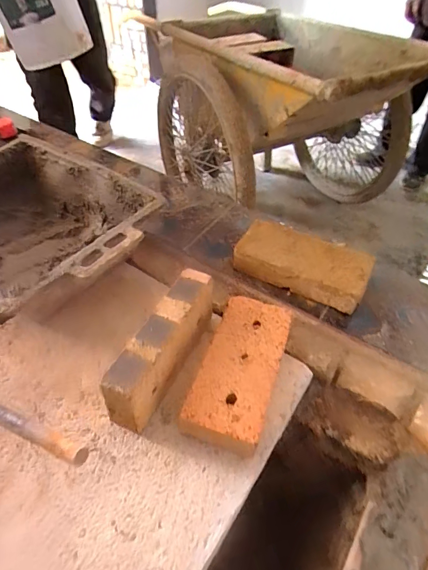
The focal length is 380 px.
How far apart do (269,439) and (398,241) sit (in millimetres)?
1501

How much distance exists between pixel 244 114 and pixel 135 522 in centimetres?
113.5

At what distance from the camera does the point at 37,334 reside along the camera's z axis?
2.230 ft

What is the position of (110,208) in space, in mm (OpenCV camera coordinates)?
(-213, -157, 776)

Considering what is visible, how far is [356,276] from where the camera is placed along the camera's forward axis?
0.65 m

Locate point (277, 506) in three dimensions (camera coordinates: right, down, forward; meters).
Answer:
(0.143, 0.502, 0.858)

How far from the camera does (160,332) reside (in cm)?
52.3

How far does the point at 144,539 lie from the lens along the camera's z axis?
45.1 cm

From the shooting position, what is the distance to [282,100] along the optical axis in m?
1.06

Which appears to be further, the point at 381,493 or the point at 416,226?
the point at 416,226

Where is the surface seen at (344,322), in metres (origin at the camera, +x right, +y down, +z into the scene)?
(0.229, 0.067, 0.663)

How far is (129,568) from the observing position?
1.415ft

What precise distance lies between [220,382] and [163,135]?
127.5cm

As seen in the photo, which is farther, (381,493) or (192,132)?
(192,132)

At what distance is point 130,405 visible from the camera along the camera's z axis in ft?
1.54

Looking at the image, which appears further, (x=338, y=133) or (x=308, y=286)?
(x=338, y=133)

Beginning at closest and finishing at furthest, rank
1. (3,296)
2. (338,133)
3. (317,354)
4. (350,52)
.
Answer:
(3,296) → (317,354) → (350,52) → (338,133)

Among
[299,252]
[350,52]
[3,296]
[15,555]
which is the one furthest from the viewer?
[350,52]

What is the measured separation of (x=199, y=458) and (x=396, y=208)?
1761 mm

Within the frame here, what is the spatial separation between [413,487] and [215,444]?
0.29 meters

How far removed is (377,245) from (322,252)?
124.6 cm

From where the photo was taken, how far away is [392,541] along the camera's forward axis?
0.50 metres

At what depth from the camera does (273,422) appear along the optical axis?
555 mm
